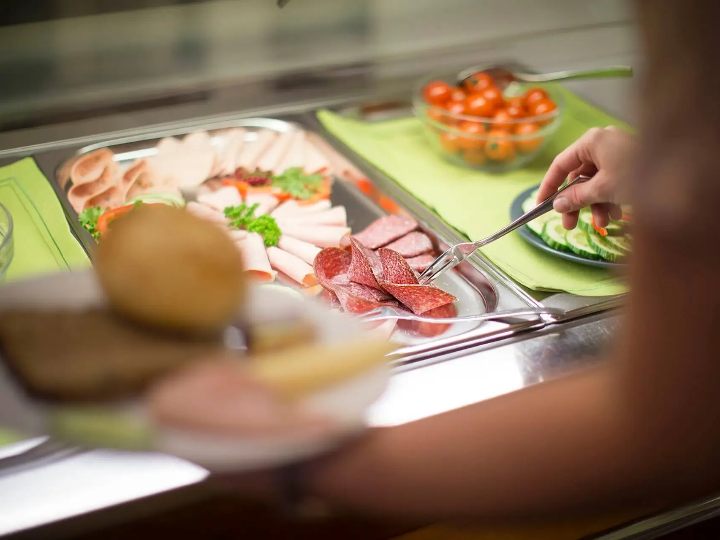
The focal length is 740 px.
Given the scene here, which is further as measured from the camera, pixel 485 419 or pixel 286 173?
pixel 286 173

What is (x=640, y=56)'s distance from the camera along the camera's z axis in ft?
1.52

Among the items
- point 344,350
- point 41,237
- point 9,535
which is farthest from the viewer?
point 41,237

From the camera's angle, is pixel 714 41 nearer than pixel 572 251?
Yes

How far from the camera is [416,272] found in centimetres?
122

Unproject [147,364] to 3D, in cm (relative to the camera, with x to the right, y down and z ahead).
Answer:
(-14, 6, 49)

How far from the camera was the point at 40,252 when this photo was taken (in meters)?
1.12

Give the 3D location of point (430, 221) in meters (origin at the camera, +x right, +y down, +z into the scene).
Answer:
(0.13, -0.09, 1.33)

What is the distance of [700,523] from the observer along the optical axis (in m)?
1.12

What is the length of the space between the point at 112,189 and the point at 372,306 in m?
0.58

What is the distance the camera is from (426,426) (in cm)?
57

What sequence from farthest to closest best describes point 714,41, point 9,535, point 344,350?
point 9,535 > point 344,350 > point 714,41

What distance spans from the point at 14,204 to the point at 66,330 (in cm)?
83

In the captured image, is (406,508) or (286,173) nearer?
(406,508)

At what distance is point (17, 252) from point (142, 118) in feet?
1.79

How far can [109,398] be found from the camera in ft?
1.59

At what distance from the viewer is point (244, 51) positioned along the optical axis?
1.67 m

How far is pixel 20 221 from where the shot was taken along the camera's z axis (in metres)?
1.19

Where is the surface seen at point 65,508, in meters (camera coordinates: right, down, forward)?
(-0.27, 0.22, 0.69)

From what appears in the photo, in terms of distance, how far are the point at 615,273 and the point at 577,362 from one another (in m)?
0.28

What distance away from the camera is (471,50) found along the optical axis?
1.93 meters

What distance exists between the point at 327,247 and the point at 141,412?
81cm

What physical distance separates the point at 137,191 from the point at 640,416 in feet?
3.63
